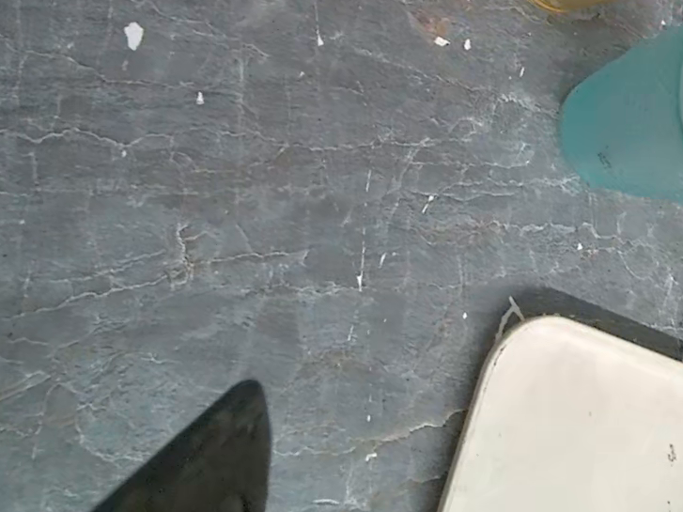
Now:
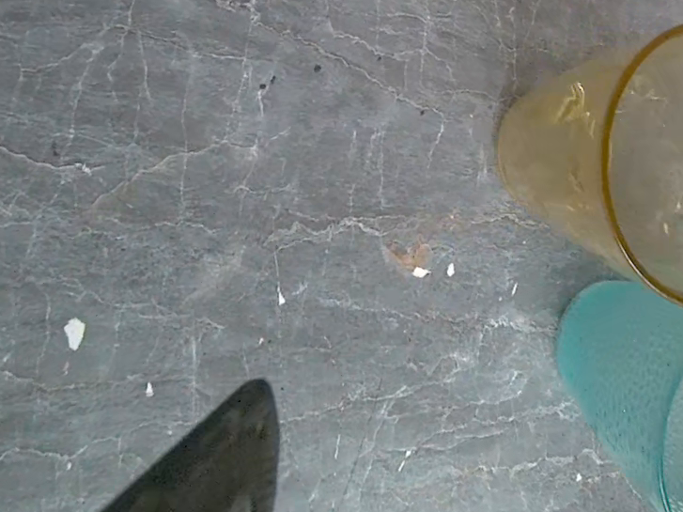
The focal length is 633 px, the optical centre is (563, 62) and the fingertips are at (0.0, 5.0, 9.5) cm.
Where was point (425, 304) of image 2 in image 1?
[445, 70]
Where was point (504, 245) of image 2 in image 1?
[513, 33]
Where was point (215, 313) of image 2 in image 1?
[261, 42]
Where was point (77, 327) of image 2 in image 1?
[136, 30]
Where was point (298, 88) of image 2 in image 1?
out of view
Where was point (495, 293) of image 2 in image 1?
[505, 72]
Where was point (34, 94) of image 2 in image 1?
out of view
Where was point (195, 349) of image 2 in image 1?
[243, 70]
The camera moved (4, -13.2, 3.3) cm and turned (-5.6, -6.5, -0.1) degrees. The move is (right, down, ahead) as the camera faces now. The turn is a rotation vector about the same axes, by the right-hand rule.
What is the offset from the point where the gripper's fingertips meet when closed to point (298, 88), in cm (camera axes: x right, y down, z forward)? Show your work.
In image 1: out of view, so can't triangulate
Depth ≈ 27.7 cm
Right of the camera = (x - centre x) × depth / focal length = (298 - 563) × 27.7 / 633 = -11.6 cm
Down from the camera = (y - centre y) × depth / focal length = (88 - 62) × 27.7 / 633 = 1.1 cm
Offset = (right, down, depth) - fingertips = (-11.6, 1.1, 27.7) - (0.0, 5.0, 9.5) = (-11.6, -3.9, 18.2) cm
Between the fingers? no
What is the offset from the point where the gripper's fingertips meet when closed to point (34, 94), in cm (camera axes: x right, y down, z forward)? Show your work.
In image 1: out of view, so can't triangulate
Depth ≈ 24.0 cm
Right of the camera = (x - centre x) × depth / focal length = (34 - 563) × 24.0 / 633 = -20.1 cm
Down from the camera = (y - centre y) × depth / focal length = (94 - 62) × 24.0 / 633 = 1.2 cm
Offset = (right, down, depth) - fingertips = (-20.1, 1.2, 24.0) - (0.0, 5.0, 9.5) = (-20.1, -3.8, 14.5) cm
Between the fingers? no
